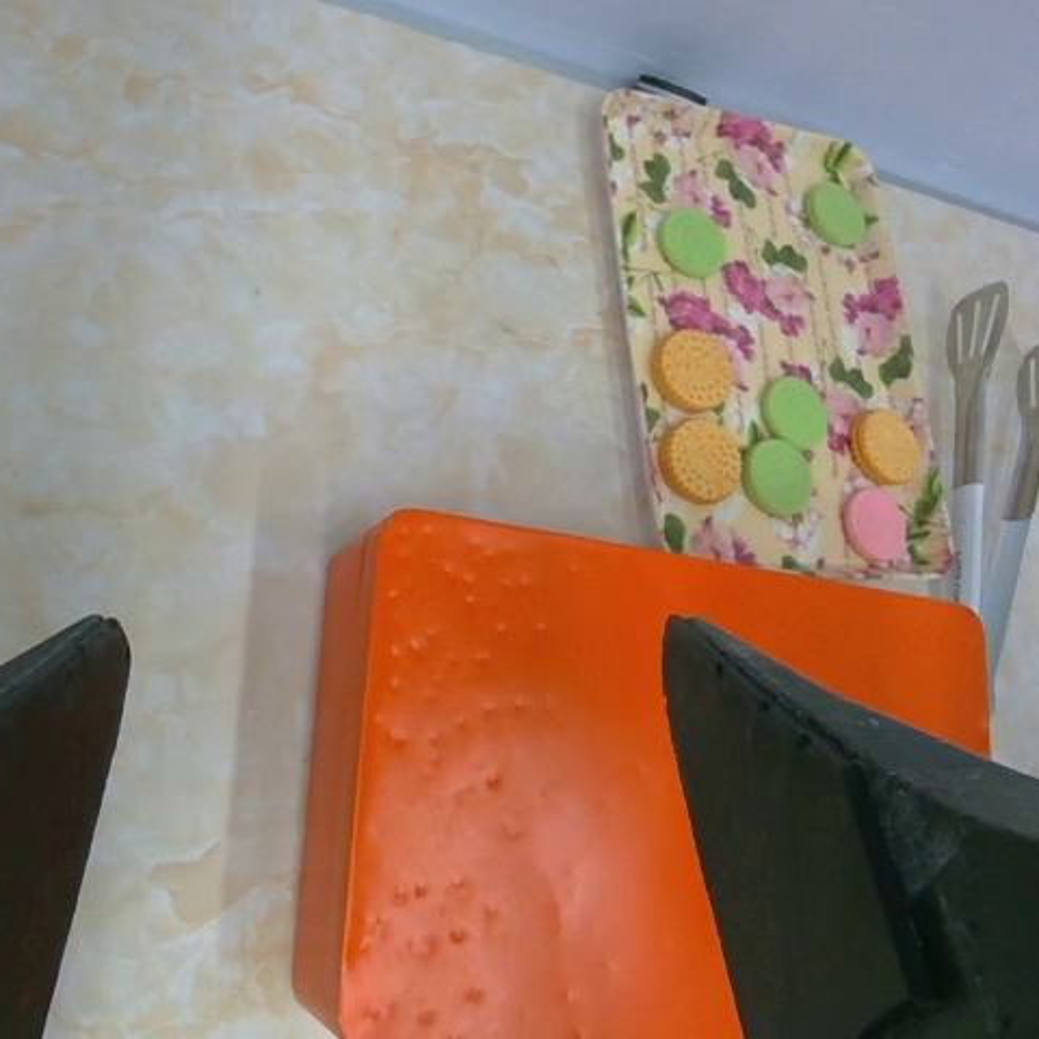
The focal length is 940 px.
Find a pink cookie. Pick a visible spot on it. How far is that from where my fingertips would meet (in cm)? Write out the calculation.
Where the fingertips would meet: at (392, 641), depth ≈ 14.9 cm
Pink cookie: at (871, 514), depth ≈ 55.0 cm
Forward = object depth − fingertip depth = 55.0 − 14.9 = 40.1 cm
Right of the fingertips ≈ 28.3 cm
Down from the fingertips ≈ -2.3 cm
Straight-line distance = √(forward² + right² + down²) = √(40.1² + 28.3² + (-2.3)²) = 49.1 cm
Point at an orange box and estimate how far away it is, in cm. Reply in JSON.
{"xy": [507, 918], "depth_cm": 34.8}
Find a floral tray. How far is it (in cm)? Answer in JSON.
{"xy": [799, 304], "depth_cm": 58.3}
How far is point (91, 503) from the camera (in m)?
0.402
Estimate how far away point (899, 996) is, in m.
0.080
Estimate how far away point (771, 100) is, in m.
0.608
